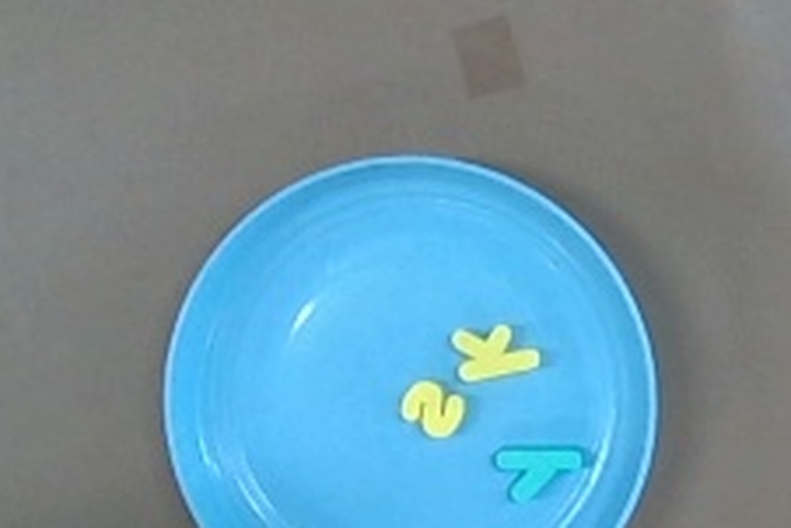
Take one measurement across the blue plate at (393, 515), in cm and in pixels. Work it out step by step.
Physical size ≈ 19.6 cm
Opposite edges: (166, 403), (656, 403)
Apparent size = 656 - 166 = 490 px
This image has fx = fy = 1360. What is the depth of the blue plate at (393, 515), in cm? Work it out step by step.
Distance = focal length · physical size / apparent size = 1360 · 19.6 / 490 = 54.4 cm
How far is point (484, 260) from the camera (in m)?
0.56
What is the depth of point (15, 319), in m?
0.57
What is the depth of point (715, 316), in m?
0.56
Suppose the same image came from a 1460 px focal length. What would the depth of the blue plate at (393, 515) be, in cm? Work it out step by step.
Distance = focal length · physical size / apparent size = 1460 · 19.6 / 490 = 58.4 cm
